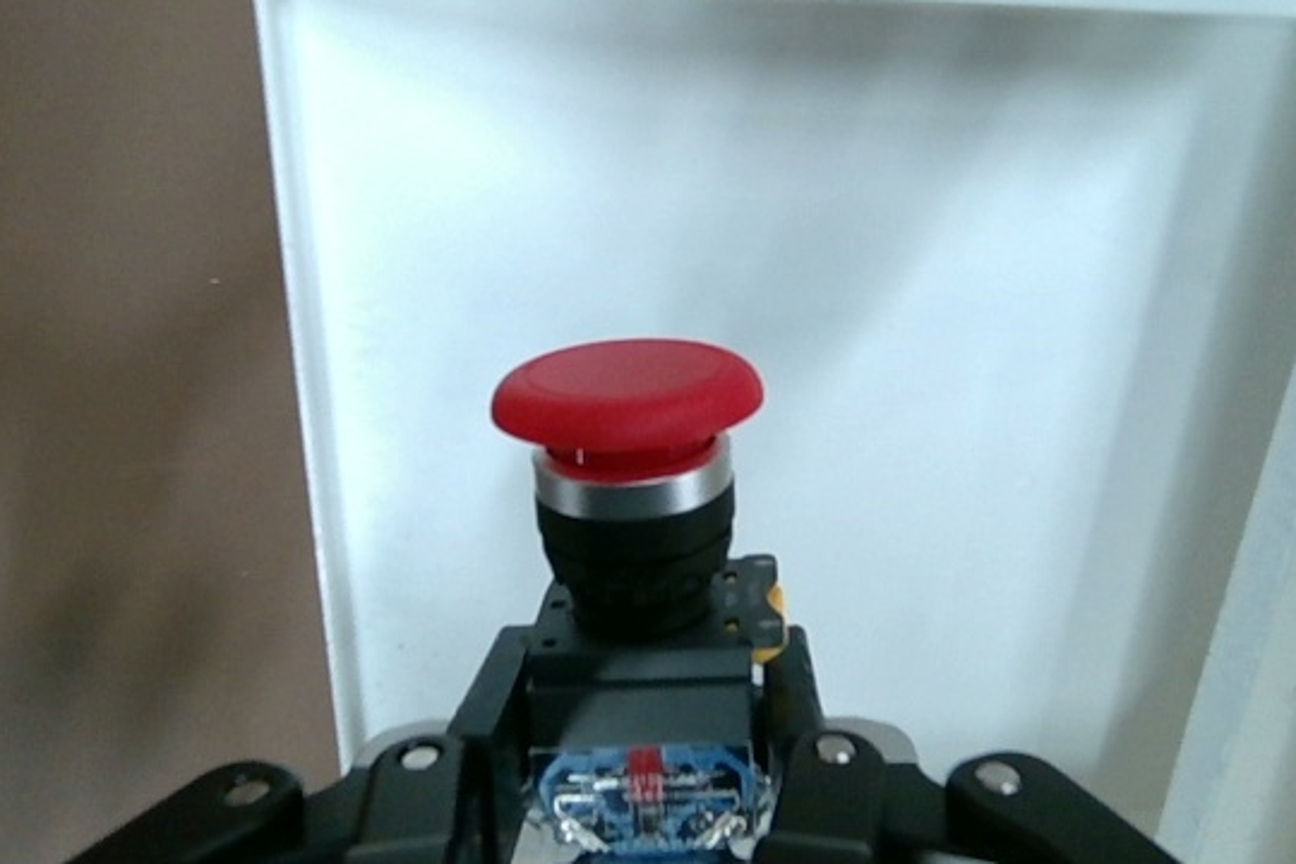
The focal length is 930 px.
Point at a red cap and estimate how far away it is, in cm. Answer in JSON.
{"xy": [622, 409], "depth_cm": 12.7}
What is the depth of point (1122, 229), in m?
0.23
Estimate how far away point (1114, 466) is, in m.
0.26
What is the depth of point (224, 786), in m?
0.11
